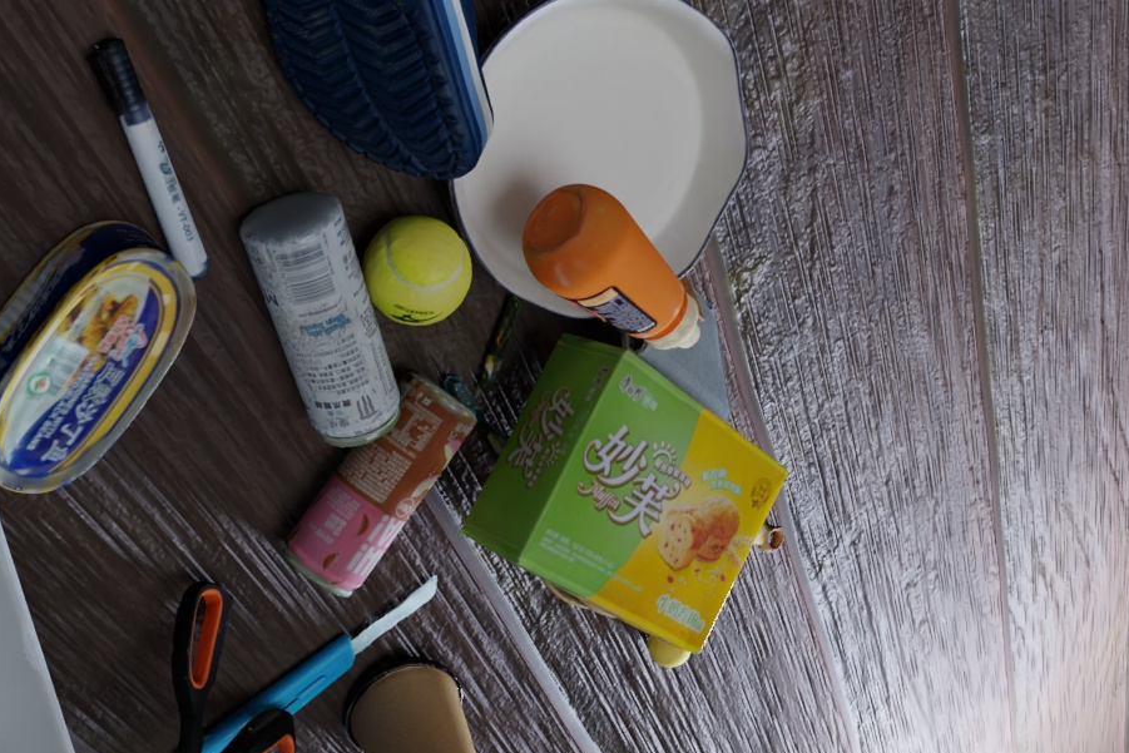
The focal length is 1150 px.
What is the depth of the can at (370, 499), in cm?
75.1
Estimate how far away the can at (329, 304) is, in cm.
67.3
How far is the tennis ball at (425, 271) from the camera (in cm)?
69.0
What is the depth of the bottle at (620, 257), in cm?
71.2
